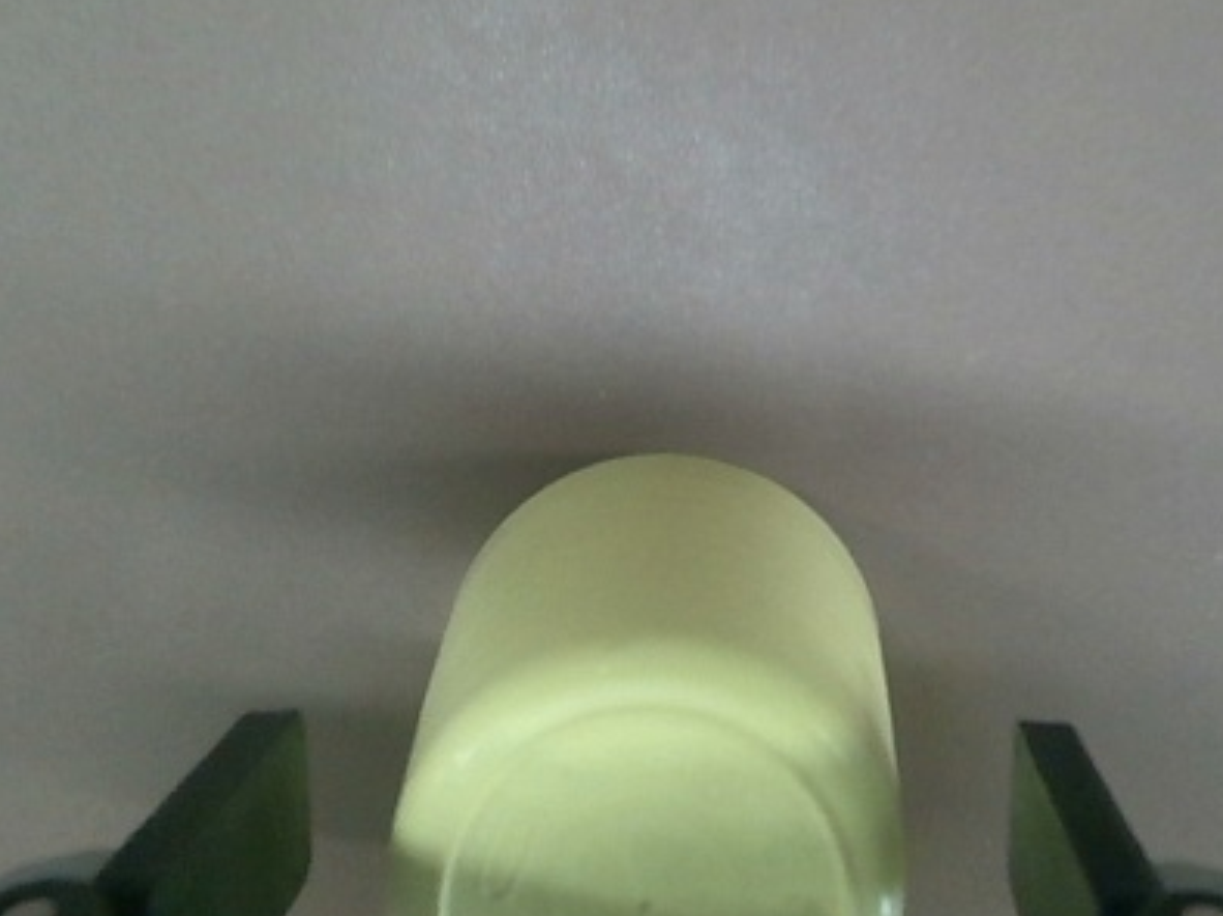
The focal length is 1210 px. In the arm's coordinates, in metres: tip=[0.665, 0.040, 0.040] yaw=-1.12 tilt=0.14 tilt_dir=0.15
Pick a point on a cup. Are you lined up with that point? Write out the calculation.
Cup: at (650, 762)
Where the gripper would land: (670, 752)
Error right in the image ≈ -0.001 m
Error up in the image ≈ 0.013 m
Image right, in the arm's axes = (cos(yaw), sin(yaw)) = (cos(-1.12), sin(-1.12)) = (0.436, -0.900)
Image up, in the arm's axes = (-sin(yaw), cos(yaw)) = (0.900, 0.436)
Move = error right · image right + error up · image up = -0.001 · (0.436, -0.900) + 0.013 · (0.900, 0.436) = (0.011, 0.007) m
Target = tip + move = (0.665, 0.040) + (0.011, 0.007) = (0.676, 0.047) m
Distance to move = √(0.011² + 0.007²) = 0.013 m
Lined up (within 0.02 m)? 0.013 < 0.02, so yes
